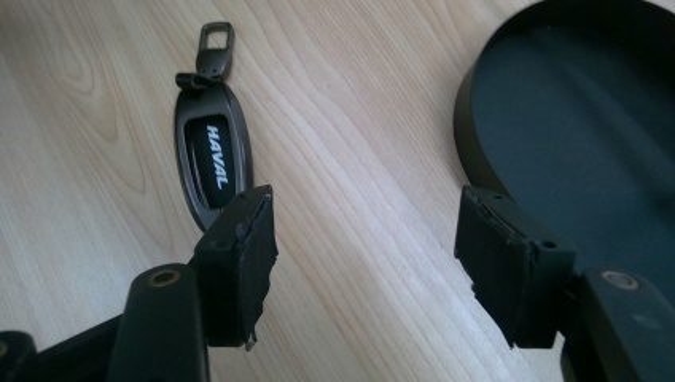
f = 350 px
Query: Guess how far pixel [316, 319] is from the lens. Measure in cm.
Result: 18.7 cm
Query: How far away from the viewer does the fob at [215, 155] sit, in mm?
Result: 191 mm
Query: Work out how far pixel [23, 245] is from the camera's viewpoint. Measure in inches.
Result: 7.6 in
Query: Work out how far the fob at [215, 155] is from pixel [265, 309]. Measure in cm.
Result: 8.9 cm
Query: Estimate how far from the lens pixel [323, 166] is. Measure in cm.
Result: 20.7 cm
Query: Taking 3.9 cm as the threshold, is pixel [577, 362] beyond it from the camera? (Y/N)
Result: Y
